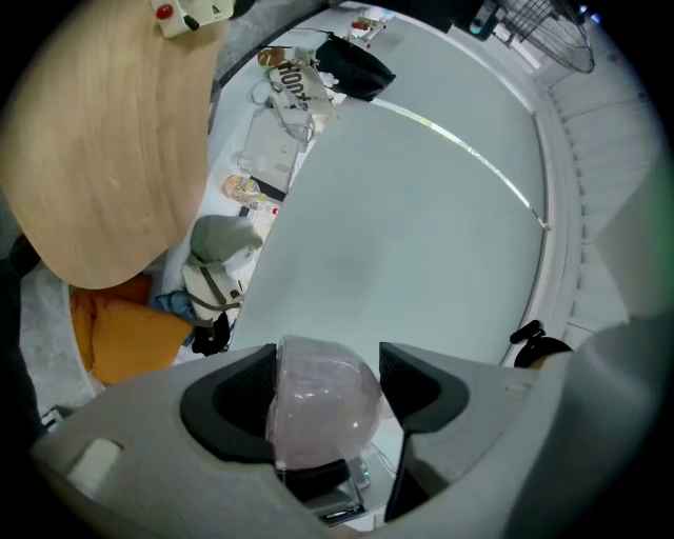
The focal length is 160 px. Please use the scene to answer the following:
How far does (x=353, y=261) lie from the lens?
74.6 cm

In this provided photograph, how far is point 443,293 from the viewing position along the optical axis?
76.6 cm

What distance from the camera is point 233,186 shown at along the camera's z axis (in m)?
0.563

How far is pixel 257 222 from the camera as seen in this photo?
29.13 inches

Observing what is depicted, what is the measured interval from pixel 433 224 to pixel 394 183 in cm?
30.1

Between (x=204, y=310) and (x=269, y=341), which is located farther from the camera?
(x=269, y=341)

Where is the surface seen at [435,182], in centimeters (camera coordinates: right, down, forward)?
(58.2, -48.6, 75.6)

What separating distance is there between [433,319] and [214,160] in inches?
50.44

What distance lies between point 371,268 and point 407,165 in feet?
2.032

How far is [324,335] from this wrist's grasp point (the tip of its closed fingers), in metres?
0.704

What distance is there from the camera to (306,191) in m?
0.732

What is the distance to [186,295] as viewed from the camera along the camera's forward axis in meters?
0.508

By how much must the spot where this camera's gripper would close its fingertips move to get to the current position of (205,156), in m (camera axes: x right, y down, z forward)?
(-0.413, -0.406, 0.250)

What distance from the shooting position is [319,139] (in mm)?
738

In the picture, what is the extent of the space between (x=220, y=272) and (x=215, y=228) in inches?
7.51

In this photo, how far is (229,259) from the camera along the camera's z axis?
1.823 feet

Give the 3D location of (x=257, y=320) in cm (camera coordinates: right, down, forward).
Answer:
(-38.4, 26.9, 73.4)

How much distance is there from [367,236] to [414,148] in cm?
63.5

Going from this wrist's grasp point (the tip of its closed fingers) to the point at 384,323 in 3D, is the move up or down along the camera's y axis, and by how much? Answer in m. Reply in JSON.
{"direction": "down", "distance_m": 0.233}

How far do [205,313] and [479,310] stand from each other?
1.479 metres

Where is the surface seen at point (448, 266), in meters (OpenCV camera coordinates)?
(0.627, -0.002, 0.763)

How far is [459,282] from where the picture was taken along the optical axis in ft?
2.520

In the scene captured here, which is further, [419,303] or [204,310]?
[419,303]

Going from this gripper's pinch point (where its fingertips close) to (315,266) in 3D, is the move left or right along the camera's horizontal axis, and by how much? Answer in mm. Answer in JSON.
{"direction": "left", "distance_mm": 94}

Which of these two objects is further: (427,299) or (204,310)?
(427,299)
